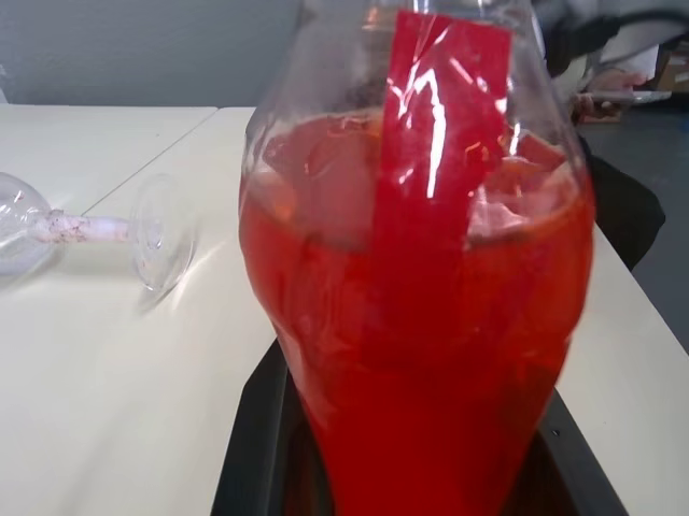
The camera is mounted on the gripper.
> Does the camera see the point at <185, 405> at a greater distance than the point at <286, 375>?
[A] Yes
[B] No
[A] Yes
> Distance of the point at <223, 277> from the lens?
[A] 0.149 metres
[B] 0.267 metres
[B] 0.267 metres
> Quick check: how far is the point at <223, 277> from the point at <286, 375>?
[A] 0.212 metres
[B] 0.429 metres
[A] 0.212 metres
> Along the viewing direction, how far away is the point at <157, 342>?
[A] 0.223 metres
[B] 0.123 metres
[A] 0.223 metres
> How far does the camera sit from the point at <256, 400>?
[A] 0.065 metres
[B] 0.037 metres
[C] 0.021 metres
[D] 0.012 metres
[A] 0.065 metres
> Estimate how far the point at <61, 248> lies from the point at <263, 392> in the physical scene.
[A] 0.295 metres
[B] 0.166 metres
[A] 0.295 metres
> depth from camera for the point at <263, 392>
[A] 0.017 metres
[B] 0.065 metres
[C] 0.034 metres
[B] 0.065 metres
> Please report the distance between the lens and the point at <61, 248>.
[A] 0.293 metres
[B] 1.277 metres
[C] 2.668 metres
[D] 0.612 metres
[A] 0.293 metres
